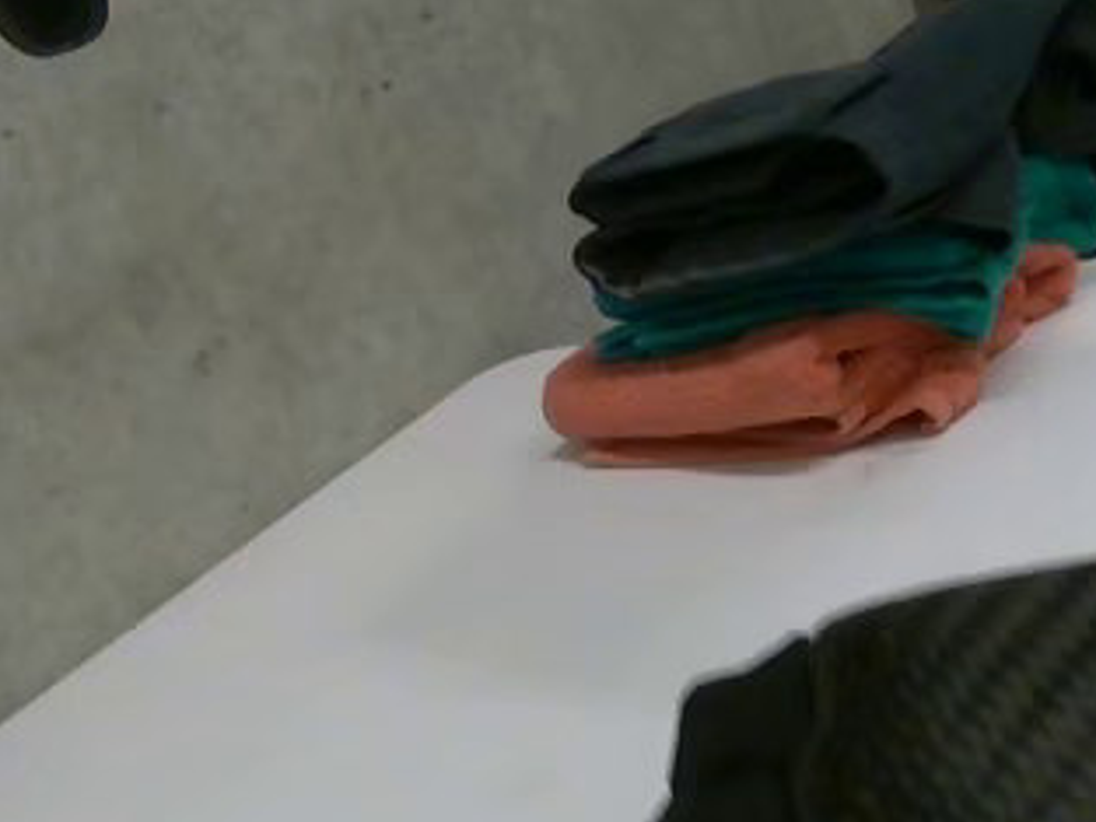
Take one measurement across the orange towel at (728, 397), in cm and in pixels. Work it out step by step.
Actual size ≈ 23.0 cm
Endpoints: (565, 435), (1022, 331)
Size in the image = √((1022 - 565)² + (435 - 331)²) = 469 px
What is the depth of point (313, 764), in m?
0.51
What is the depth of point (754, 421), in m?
0.61
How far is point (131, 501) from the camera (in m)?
0.74
